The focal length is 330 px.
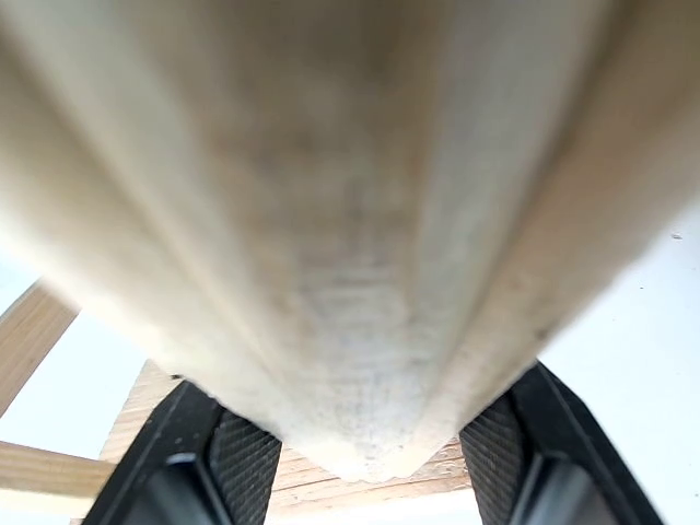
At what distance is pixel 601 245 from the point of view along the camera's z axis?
0.141 feet

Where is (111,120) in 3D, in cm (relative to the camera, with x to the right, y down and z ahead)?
(-2.7, -1.7, 3.5)

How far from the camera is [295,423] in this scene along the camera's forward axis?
0.222 feet

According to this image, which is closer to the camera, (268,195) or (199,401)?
(268,195)

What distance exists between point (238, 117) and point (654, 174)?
47 mm

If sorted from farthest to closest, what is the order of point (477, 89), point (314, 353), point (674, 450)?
1. point (674, 450)
2. point (314, 353)
3. point (477, 89)

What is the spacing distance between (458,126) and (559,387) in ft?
0.17

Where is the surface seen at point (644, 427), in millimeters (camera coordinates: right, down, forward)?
(165, 83, 193)

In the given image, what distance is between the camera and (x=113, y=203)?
0.130ft

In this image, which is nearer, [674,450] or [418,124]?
[418,124]

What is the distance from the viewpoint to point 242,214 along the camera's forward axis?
1.56 inches

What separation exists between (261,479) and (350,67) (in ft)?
0.25

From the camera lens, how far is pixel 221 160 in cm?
3.7

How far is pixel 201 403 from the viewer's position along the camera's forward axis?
6.1cm

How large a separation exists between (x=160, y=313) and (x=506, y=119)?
0.169 feet

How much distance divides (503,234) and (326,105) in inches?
1.00

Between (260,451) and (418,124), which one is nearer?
(418,124)

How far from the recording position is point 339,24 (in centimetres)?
3.1

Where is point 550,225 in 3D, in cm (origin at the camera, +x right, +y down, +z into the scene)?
(2.3, -0.7, 4.1)

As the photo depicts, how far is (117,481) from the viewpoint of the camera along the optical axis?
5.2cm

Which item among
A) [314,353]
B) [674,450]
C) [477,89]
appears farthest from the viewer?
[674,450]

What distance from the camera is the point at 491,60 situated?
0.103 ft
